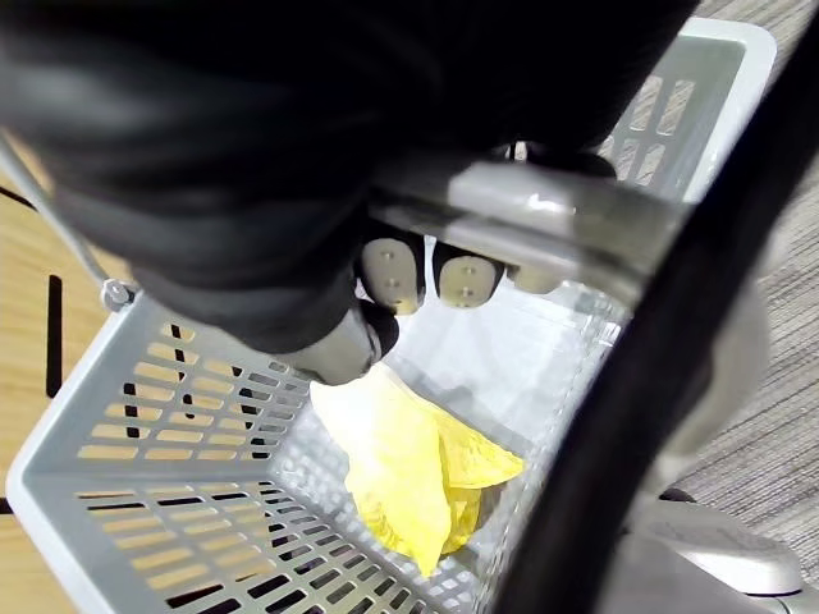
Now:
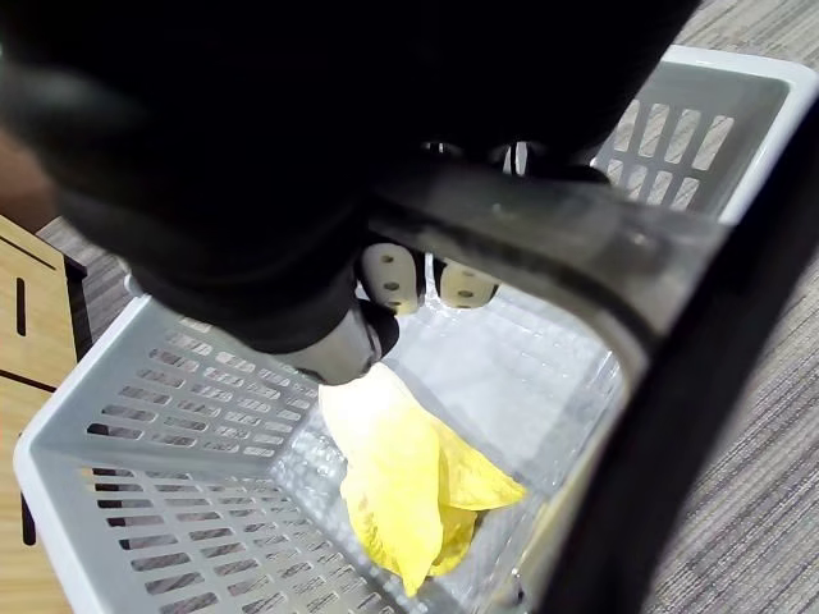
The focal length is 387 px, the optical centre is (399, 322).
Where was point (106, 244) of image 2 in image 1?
on the gripper
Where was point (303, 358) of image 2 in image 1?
on the gripper
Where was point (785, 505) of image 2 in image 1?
out of view
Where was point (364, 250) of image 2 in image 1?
on the gripper
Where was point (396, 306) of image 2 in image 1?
on the gripper
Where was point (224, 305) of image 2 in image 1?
on the gripper
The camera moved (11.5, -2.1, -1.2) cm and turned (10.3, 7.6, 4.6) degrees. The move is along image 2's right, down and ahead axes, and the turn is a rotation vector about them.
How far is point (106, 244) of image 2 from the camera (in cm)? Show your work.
Same point in image 1: it moves with the camera, so can't triangulate
Depth ≈ 5.6 cm
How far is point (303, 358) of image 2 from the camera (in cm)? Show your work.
Same point in image 1: it moves with the camera, so can't triangulate
Depth ≈ 9.1 cm
